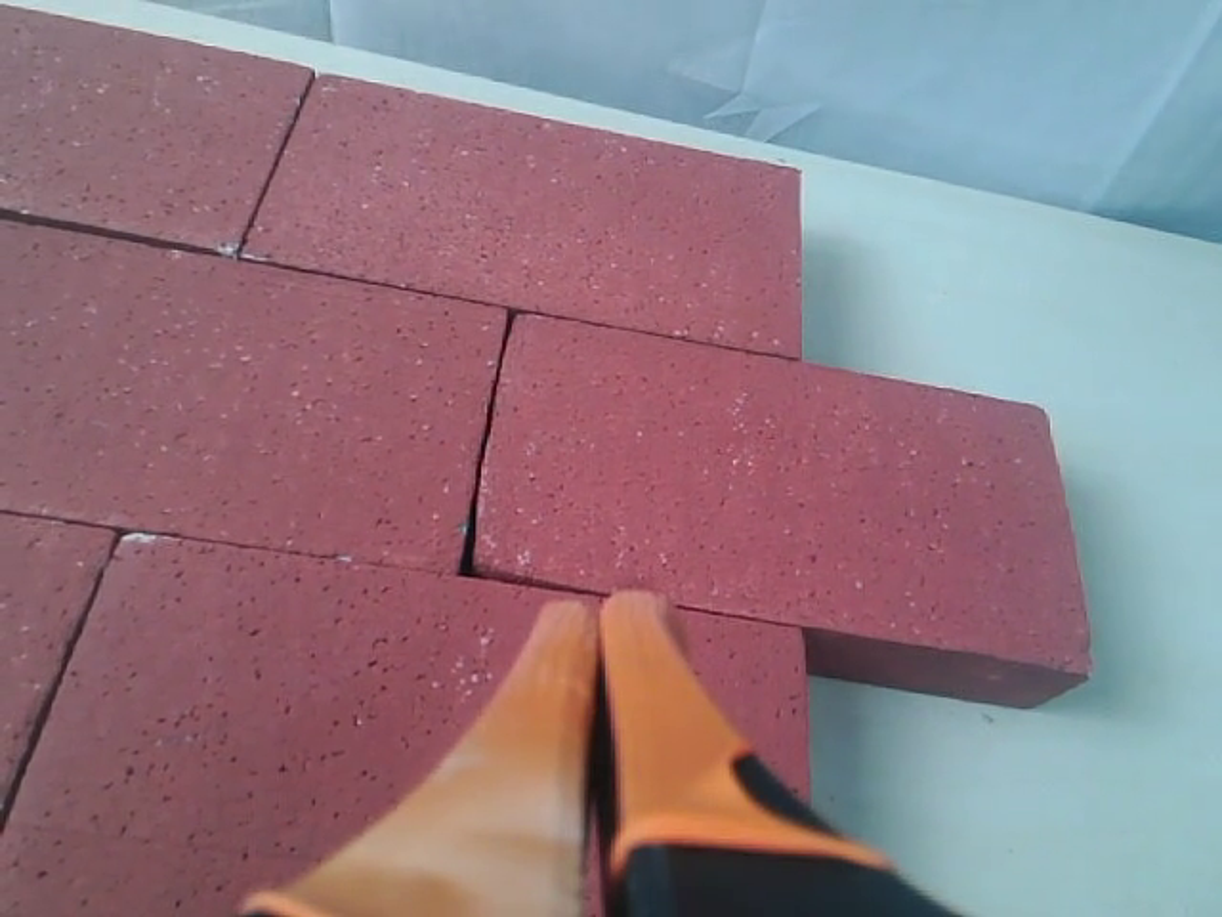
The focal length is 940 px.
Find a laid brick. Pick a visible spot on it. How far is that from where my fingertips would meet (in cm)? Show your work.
Where the fingertips would meet: at (604, 669), depth ≈ 12.0 cm
Laid brick: at (422, 191), depth ≈ 41.4 cm
Ahead = object depth - fingertip depth = 41.4 - 12.0 = 29.4 cm
Right of the fingertips ≈ -8.1 cm
Down from the fingertips ≈ -13.2 cm
Straight-line distance = √(ahead² + right² + down²) = √(29.4² + (-8.1)² + (-13.2)²) = 33.2 cm
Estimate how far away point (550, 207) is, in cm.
42.3
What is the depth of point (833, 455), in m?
0.377
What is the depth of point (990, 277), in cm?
51.7
